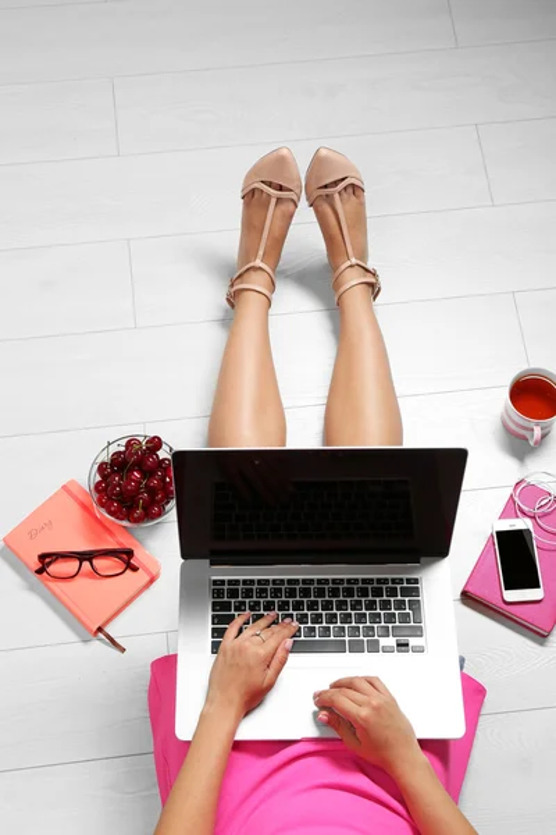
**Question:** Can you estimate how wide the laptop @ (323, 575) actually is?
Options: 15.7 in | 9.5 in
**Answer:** 15.7 in

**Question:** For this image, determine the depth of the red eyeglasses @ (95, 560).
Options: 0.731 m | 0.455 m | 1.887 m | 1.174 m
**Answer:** 1.887 m

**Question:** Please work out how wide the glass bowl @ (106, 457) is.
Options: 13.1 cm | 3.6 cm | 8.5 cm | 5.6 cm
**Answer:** 13.1 cm

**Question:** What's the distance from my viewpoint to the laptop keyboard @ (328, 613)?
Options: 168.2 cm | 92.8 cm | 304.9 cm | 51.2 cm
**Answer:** 168.2 cm

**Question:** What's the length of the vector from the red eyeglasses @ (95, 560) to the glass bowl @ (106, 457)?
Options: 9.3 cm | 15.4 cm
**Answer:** 15.4 cm

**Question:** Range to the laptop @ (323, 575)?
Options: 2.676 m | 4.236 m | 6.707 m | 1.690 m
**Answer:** 1.690 m

